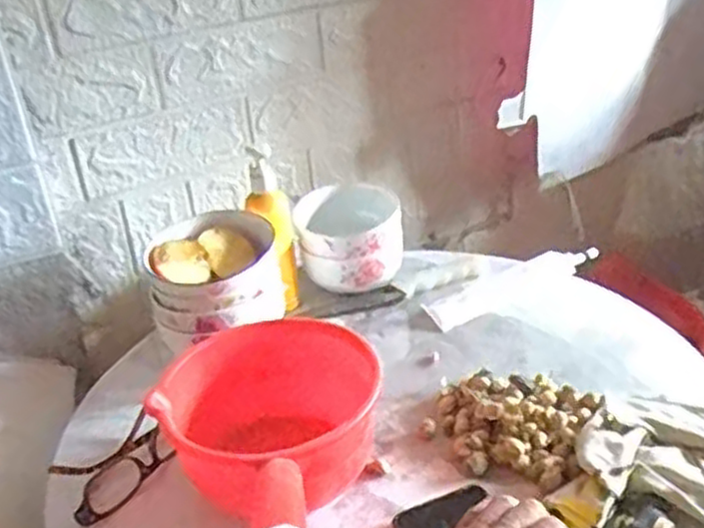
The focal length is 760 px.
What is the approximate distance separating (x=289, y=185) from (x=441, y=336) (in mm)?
285

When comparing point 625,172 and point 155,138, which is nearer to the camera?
point 155,138

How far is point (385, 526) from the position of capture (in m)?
0.57

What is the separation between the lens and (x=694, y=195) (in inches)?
44.07

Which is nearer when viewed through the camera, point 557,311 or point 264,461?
point 264,461

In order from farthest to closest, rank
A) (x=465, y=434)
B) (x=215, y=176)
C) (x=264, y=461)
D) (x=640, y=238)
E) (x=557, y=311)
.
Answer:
(x=640, y=238)
(x=215, y=176)
(x=557, y=311)
(x=465, y=434)
(x=264, y=461)

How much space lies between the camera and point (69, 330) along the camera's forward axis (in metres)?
0.86

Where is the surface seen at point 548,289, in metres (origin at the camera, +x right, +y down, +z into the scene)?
(0.216, 0.028, 0.836)

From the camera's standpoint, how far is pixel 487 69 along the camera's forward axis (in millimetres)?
1004

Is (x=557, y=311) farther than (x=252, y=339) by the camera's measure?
Yes

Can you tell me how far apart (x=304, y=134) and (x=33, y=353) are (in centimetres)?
40.3

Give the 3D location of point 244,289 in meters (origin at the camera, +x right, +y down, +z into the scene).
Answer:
(-0.100, 0.024, 0.706)

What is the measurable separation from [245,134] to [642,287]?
654 millimetres

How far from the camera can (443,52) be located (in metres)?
0.95

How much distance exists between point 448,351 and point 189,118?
390 millimetres

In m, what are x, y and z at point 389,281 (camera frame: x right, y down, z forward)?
(0.044, 0.020, 0.877)

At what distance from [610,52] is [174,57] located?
0.59 m

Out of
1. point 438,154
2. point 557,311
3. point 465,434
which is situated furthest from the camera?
point 438,154

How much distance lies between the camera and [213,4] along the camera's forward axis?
822 millimetres

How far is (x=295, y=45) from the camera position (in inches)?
34.93

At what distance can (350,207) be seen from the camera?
912mm

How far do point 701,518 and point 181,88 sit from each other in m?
0.65

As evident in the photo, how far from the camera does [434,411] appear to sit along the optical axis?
674 millimetres
